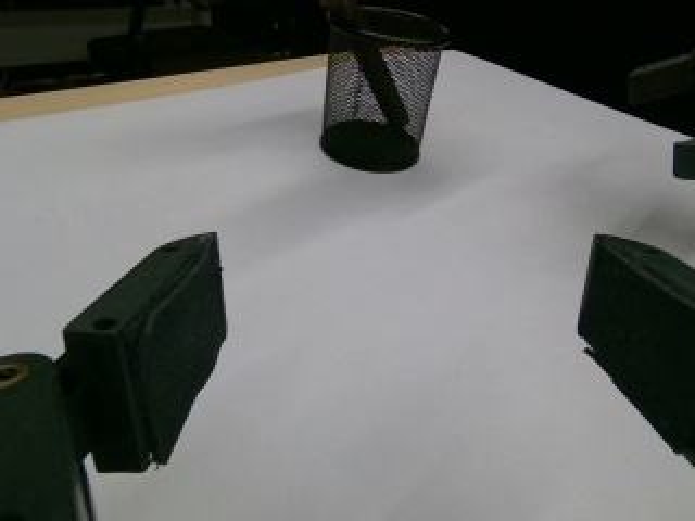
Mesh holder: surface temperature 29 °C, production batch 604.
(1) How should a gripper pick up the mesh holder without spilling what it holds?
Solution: Grip it gently around its sides and keep it upright while lifting.
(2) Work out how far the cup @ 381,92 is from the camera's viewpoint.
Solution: I'd say 325 millimeters.
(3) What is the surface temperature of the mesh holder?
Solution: The mesh holder's surface temperature is 29 °C.
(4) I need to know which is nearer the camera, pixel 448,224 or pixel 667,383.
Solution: The closer one is pixel 667,383.
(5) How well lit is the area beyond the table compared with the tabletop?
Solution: The area beyond the table is much darker than the pale tabletop.
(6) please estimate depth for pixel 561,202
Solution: The camera is 364 millimeters from pixel 561,202.
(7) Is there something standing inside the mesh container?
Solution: Yes, a long dark object is leaning inside it.
